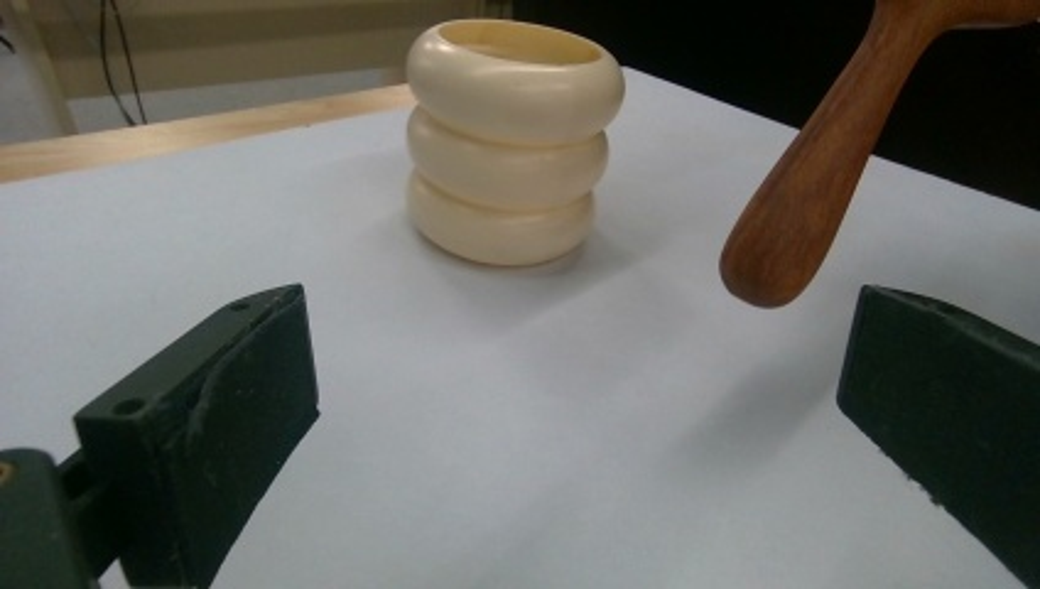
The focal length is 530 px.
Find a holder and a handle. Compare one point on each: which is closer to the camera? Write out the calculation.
Holder: at (513, 138), depth ≈ 22.9 cm
Handle: at (818, 173), depth ≈ 16.4 cm
Compare the depths: 16.4 < 22.9
Closer to the camera: handle
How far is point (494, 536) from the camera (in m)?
0.166
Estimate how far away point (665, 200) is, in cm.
36.5
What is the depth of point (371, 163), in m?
0.349
